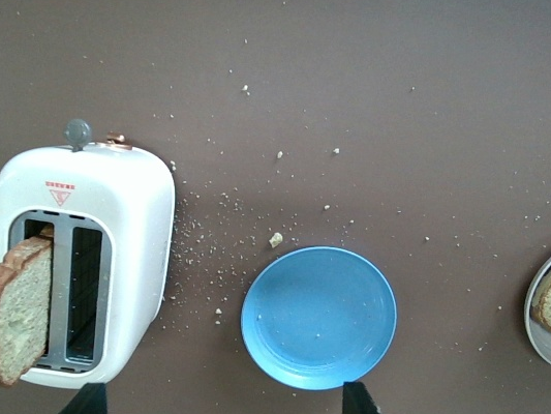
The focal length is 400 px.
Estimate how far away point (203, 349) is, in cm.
54.1
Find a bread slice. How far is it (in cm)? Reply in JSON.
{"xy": [7, 327], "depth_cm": 29.9}
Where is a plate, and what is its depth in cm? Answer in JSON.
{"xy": [320, 312], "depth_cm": 52.4}
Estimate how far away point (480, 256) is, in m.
0.514
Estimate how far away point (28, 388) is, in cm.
55.3
